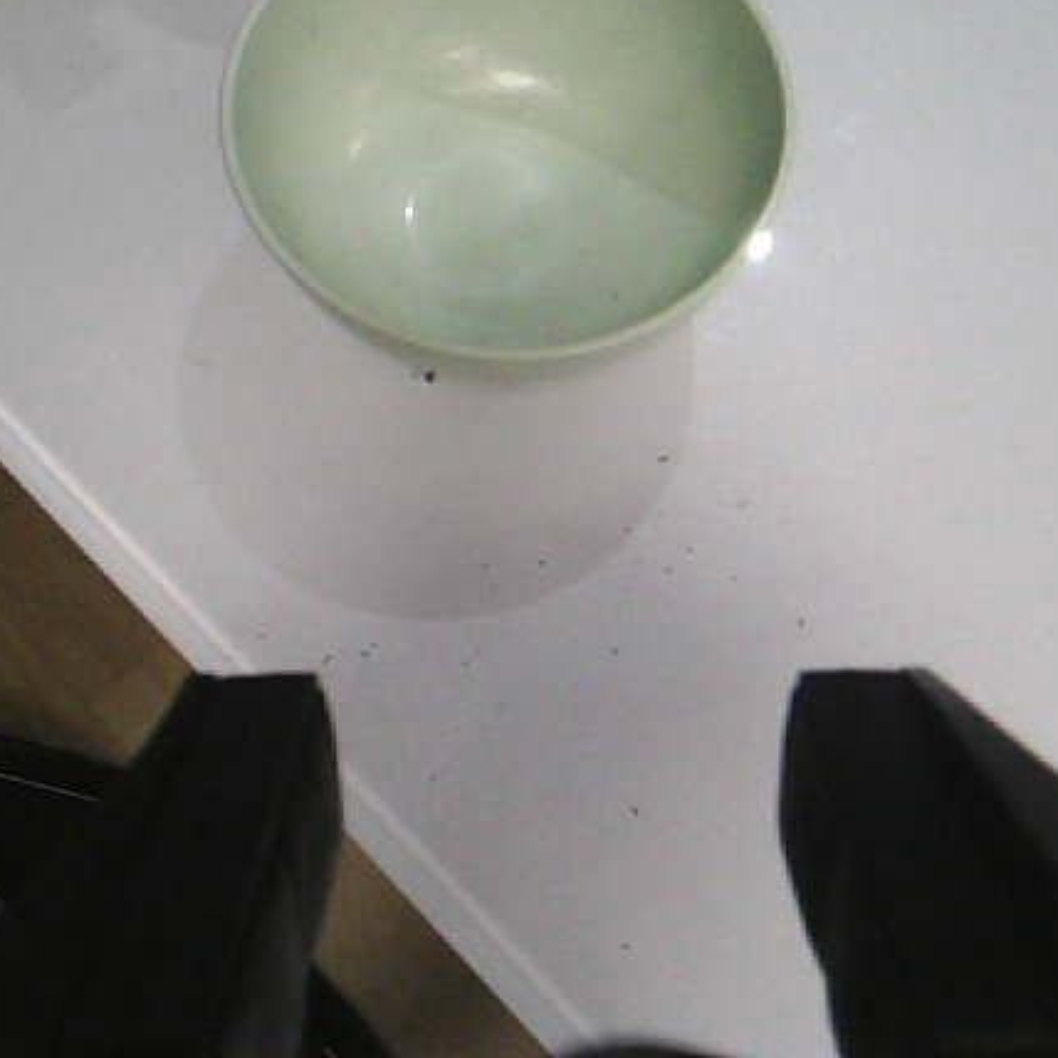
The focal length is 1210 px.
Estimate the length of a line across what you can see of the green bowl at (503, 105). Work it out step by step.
Physical span ≈ 12.8 cm
Opposite edges: (223, 121), (784, 121)
Span in pixels = 784 − 223 = 561 px
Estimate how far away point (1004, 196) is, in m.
0.35
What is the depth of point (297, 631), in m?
0.30
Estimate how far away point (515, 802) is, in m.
0.29
